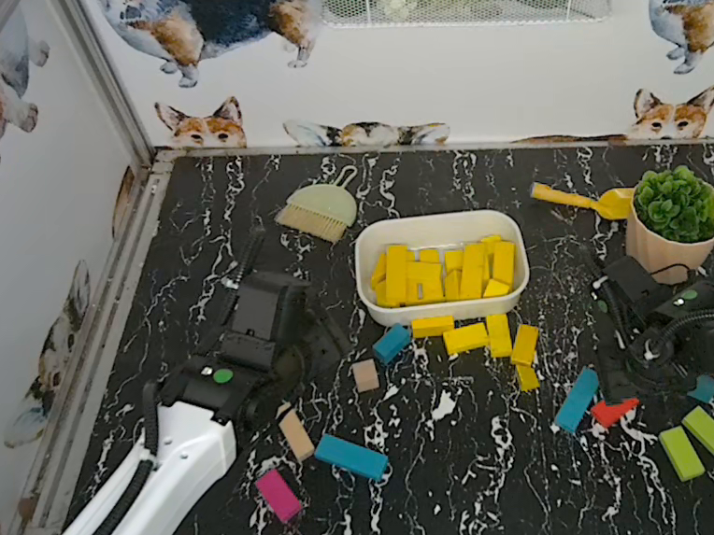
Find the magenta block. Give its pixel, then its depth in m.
(272, 486), 0.862 m
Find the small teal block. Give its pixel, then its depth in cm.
(393, 341), 97.6 cm
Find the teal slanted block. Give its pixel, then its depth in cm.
(578, 397), 93.8 cm
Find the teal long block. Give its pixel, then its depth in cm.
(357, 458), 87.9 cm
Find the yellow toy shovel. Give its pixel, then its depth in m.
(613, 205), 1.158 m
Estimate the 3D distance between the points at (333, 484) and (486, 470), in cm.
19.3
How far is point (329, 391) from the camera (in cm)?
94.9
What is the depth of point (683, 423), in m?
0.91
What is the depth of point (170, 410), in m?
0.55
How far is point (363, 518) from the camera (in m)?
0.84
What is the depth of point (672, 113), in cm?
124.6
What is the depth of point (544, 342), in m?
1.00
